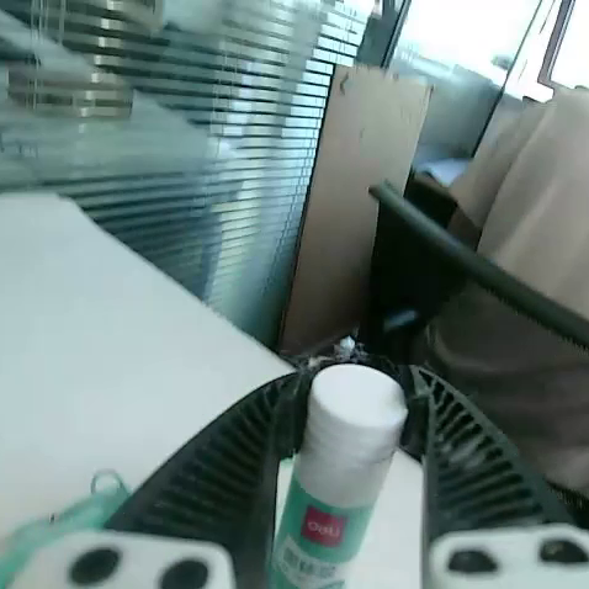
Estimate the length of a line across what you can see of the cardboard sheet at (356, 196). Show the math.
True span ≈ 71.6 cm
Opposite edges: (323, 345), (384, 71)
Span in the image = √((384 - 323)² + (345 - 71)²) = 281 px
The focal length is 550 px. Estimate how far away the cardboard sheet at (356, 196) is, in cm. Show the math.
Distance from the camera = focal length × true span / span in the image = 550 × 71.6 / 281 = 140.1 cm
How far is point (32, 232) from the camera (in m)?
0.688
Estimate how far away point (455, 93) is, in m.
1.751
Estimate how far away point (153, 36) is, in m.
0.828
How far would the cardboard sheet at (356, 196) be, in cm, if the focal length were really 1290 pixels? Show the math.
Distance from the camera = focal length × true span / span in the image = 1290 × 71.6 / 281 = 328.7 cm
